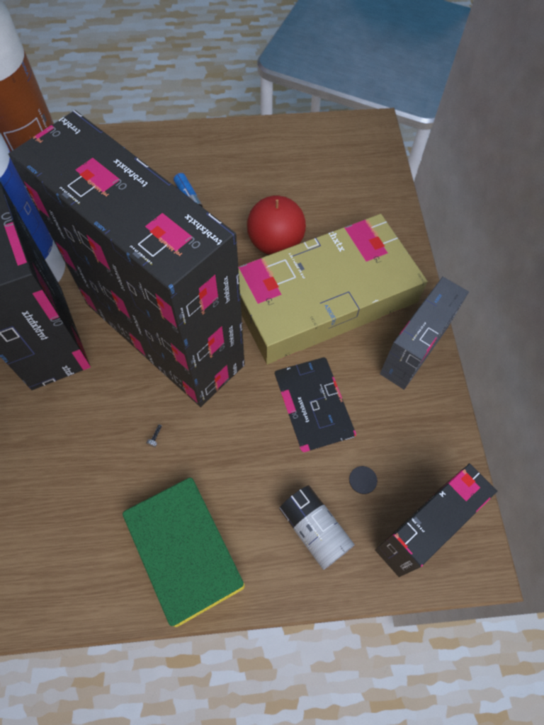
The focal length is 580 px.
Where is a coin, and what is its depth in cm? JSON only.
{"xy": [363, 480], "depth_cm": 51.4}
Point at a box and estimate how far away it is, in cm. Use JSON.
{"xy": [326, 287], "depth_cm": 55.7}
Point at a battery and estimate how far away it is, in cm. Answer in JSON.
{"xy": [186, 187], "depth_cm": 64.2}
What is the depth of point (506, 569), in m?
0.485
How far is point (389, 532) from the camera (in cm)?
49.7
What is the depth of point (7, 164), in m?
0.473
